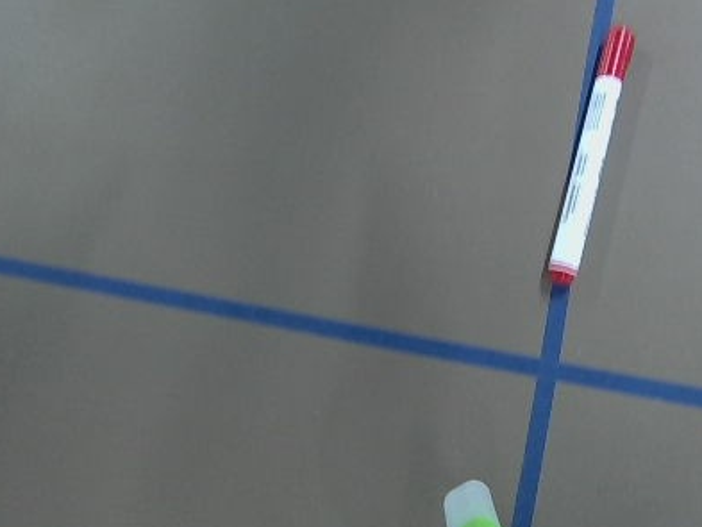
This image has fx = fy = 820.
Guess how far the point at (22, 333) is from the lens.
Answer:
19.7 in
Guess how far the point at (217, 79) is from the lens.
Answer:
20.0 in
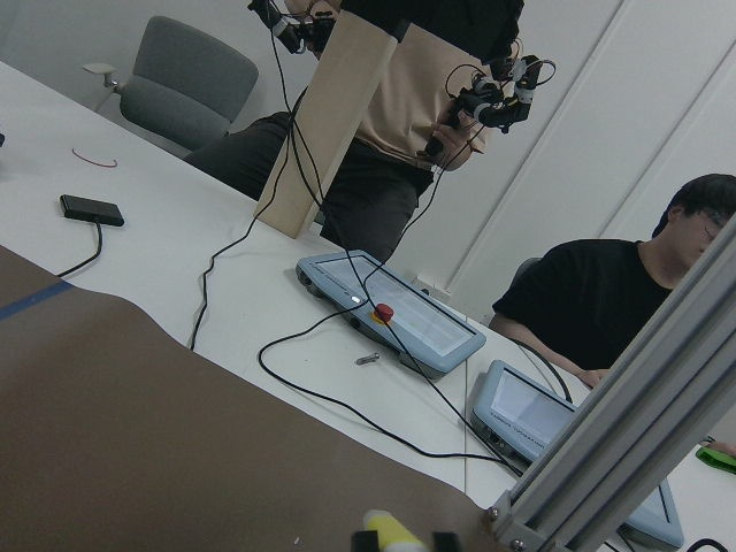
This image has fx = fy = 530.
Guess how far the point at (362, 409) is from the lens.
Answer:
25.5 in
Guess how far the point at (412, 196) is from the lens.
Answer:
54.6 in
